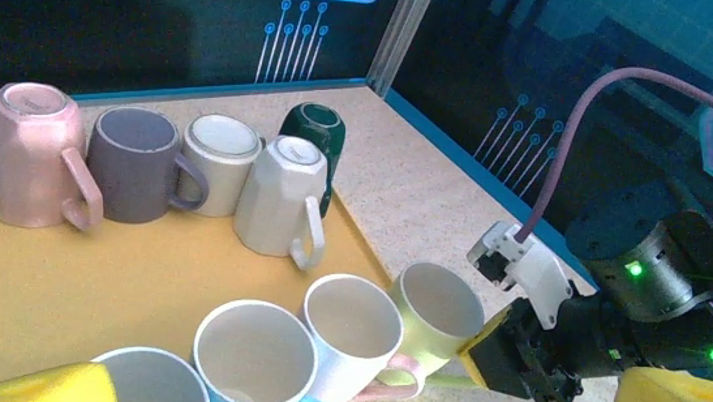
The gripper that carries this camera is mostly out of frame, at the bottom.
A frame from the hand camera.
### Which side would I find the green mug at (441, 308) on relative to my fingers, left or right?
Confirmed: right.

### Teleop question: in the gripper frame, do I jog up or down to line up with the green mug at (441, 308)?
In gripper coordinates, the vertical direction toward the green mug at (441, 308) is down.

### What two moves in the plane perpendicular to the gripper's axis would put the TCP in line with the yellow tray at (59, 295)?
You'd move 25.3 cm to the left and 18.3 cm down.

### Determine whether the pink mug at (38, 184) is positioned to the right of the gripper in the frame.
No

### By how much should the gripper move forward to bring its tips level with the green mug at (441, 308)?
Estimated 31.6 cm.

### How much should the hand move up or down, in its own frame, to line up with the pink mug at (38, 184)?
The up/down offset of the pink mug at (38, 184) from the tool axis, in gripper coordinates, is 10.6 cm down.

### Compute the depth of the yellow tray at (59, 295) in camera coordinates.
41.8 cm or so.

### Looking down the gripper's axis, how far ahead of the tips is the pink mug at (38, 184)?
31.9 cm more.

